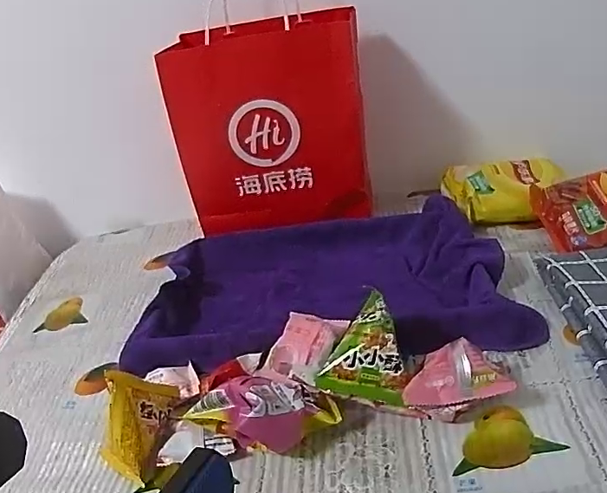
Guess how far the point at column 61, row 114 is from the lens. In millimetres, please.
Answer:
759 millimetres
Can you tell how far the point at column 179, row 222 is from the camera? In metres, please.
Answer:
0.823 metres
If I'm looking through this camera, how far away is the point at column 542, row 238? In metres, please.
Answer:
0.598 metres
